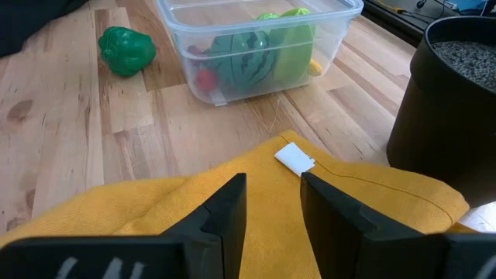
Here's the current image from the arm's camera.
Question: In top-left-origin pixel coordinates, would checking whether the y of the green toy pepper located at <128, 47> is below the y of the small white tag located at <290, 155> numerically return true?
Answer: yes

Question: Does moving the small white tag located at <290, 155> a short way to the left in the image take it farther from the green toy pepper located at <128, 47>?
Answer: no

